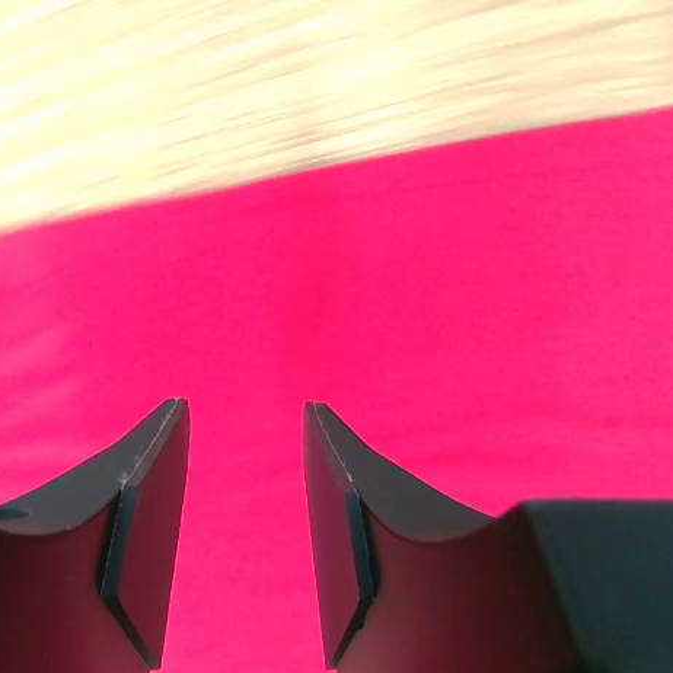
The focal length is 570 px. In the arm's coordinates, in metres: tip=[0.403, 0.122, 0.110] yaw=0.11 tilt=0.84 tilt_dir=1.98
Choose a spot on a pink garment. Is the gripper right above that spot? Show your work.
Pink garment: pixel (498, 302)
Where the gripper would land: (316, 374)
Error right in the image ≈ 0.070 m
Error up in the image ≈ 0.031 m
Image right, in the arm's axes = (cos(yaw), sin(yaw)) = (cos(0.11), sin(0.11)) = (0.994, 0.110)
Image up, in the arm's axes = (-sin(yaw), cos(yaw)) = (-0.110, 0.994)
Move = error right × image right + error up × image up = 0.070 × (0.994, 0.110) + 0.031 × (-0.110, 0.994) = (0.066, 0.039) m
Goal = tip + move = (0.403, 0.122) + (0.066, 0.039) = (0.469, 0.161) m
Distance to move = √(0.066² + 0.039²) = 0.077 m
Lined up (within 0.02 m)? 0.077 ≥ 0.02, so no
